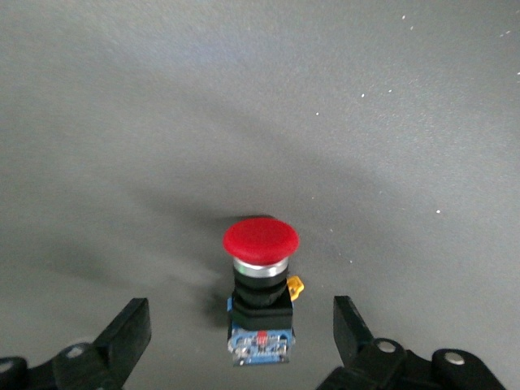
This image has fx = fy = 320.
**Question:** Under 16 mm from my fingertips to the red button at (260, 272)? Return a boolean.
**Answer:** false

